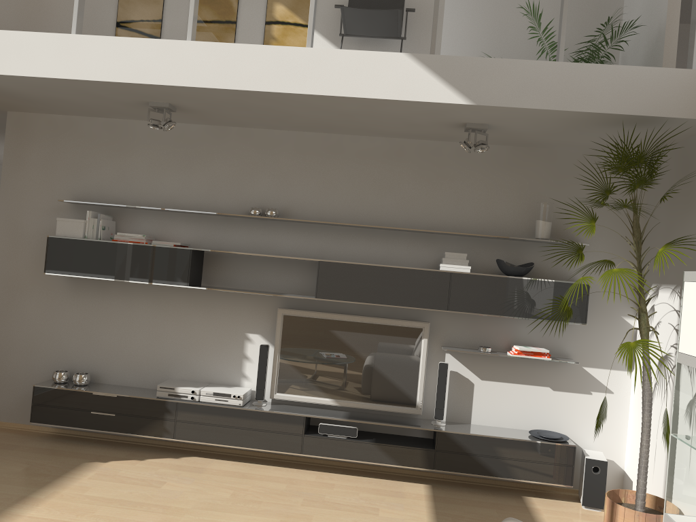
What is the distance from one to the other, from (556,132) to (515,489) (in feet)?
9.02

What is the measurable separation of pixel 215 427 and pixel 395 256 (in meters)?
1.95

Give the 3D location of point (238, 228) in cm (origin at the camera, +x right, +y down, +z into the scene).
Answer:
(-91, -27, 500)

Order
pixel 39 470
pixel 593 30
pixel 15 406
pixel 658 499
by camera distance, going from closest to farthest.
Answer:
pixel 658 499
pixel 39 470
pixel 15 406
pixel 593 30

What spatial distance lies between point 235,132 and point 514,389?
3086mm

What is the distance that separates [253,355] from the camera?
4.97 meters

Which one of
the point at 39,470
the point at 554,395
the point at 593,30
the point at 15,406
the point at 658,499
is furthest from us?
the point at 593,30

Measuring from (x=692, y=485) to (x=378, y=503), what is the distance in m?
1.97

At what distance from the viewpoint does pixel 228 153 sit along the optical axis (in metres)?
5.02

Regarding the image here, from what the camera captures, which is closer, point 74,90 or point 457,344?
point 74,90

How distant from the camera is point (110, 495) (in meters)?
3.94

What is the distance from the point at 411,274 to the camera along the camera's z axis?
4571mm

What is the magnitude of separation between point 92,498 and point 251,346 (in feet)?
5.31

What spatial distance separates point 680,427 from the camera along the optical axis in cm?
312

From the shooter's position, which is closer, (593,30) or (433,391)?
(433,391)

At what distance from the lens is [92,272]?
4.79 metres

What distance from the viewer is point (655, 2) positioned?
5.03 meters

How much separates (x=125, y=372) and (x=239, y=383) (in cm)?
98

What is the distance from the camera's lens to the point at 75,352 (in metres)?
5.11

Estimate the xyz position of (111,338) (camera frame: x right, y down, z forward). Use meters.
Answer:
(-2.00, 0.66, 5.08)

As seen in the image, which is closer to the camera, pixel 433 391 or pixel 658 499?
pixel 658 499

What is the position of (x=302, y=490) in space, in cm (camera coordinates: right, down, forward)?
(-33, 164, 432)

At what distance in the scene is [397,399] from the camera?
15.7 feet
